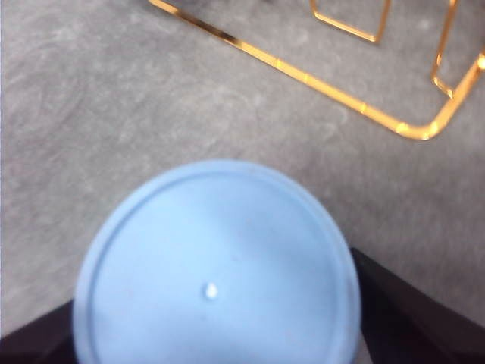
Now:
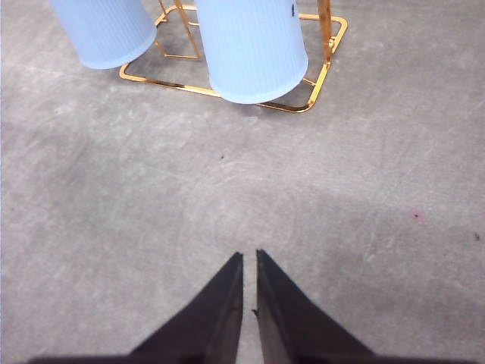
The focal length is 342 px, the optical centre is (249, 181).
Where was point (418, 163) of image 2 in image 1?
out of view
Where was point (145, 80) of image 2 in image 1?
[181, 13]
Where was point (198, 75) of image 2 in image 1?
[261, 25]
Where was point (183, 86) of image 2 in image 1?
[233, 40]
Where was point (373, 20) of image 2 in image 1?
out of view
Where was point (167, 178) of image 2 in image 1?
hidden
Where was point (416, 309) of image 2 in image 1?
out of view
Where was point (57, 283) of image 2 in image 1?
[3, 310]
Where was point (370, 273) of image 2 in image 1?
out of view
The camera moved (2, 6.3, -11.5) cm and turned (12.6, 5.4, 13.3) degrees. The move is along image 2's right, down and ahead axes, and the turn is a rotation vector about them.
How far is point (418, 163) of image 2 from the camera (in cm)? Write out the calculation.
In image 1: out of view, so can't triangulate
Depth ≈ 25.6 cm
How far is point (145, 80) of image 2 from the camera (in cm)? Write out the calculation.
In image 1: (181, 13)
Lens distortion: small
Corrected for the turn = (181, 13) rotated by (-12.6, -5.4, -13.3) degrees = (126, 117)
Shift in y = 117 − 80 = 37 px
Pixels from centre = 117 − 181 = -64 px
Depth = (focal length × move down − pixels from centre × move ahead) / shift = (342 × 6.3 − (-64) × (-11.5)) / 37 = (2154.6 − 736) / 37 = 1418.6 / 37 = 38.3 cm
